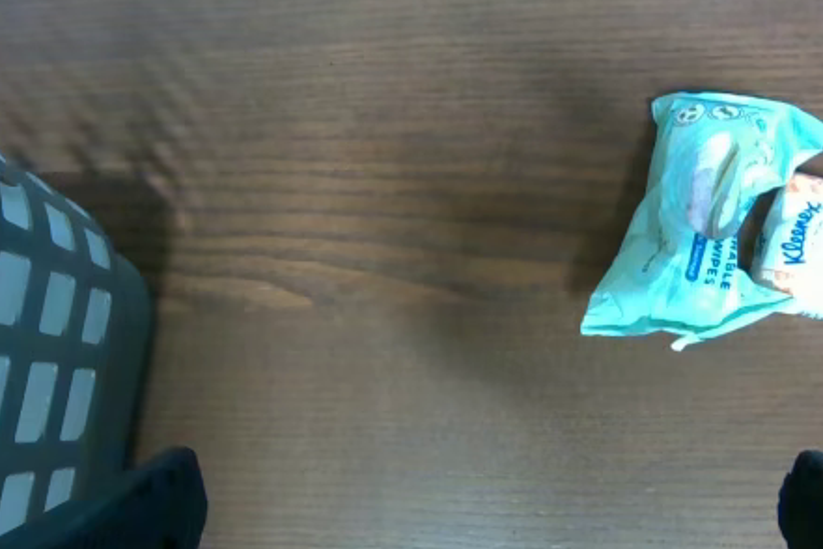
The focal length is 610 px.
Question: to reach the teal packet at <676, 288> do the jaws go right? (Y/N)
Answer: Y

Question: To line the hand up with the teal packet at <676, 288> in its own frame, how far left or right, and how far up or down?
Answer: right: 7.1 cm, then down: 3.4 cm

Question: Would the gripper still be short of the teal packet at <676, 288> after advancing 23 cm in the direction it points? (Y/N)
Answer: N

